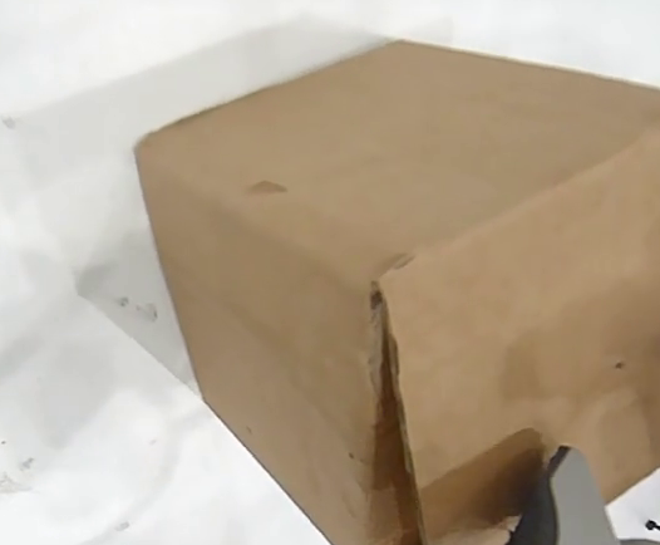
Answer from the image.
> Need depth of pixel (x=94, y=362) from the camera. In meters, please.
The depth of pixel (x=94, y=362) is 0.155 m.
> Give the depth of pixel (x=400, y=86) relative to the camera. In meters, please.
Pixel (x=400, y=86) sits 0.150 m from the camera.
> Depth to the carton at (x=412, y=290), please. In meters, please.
By my estimate, the carton at (x=412, y=290) is 0.089 m from the camera.
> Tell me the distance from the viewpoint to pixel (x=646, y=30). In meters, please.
The z-distance from the camera to pixel (x=646, y=30) is 0.252 m.
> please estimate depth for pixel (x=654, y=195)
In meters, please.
From the lens, pixel (x=654, y=195) is about 0.121 m away.
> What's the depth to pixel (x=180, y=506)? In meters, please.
By my estimate, pixel (x=180, y=506) is 0.195 m from the camera.
